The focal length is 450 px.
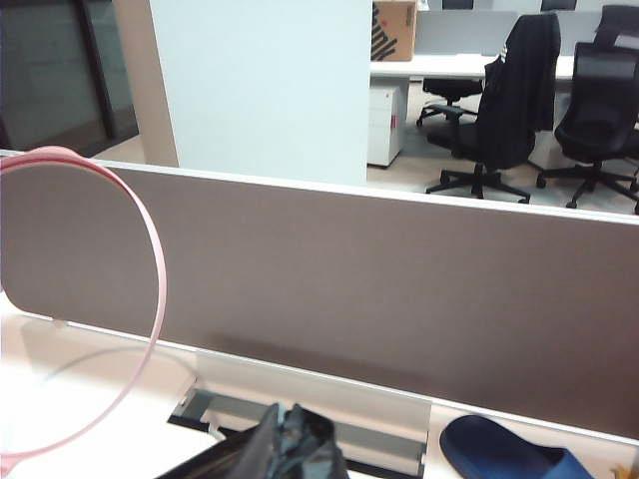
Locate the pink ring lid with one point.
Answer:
[162, 283]

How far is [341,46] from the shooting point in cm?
213.6

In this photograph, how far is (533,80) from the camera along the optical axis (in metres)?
2.566

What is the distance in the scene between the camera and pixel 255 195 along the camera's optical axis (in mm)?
585

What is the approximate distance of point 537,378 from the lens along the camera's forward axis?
0.610 metres

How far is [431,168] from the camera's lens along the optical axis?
361.0cm

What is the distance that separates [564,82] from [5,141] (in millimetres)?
3795

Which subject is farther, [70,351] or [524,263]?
[70,351]

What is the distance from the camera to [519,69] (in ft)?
8.060

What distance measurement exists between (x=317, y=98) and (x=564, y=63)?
204.8 centimetres

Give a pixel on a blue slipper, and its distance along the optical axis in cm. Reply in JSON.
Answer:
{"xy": [499, 454], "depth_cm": 58.8}

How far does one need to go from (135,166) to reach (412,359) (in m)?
0.479

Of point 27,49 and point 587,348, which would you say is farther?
point 27,49

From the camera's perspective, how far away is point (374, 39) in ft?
11.741

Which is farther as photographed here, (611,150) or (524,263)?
(611,150)

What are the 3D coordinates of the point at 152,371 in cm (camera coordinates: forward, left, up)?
(76.1, 28.8, -22.3)

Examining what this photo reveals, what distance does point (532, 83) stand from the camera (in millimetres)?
2570

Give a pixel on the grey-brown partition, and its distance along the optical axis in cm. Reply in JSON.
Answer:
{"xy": [349, 280], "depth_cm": 61.3}

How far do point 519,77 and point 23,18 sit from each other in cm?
329.6

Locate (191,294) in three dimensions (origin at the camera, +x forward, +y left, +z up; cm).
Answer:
(71.7, 21.1, -9.0)
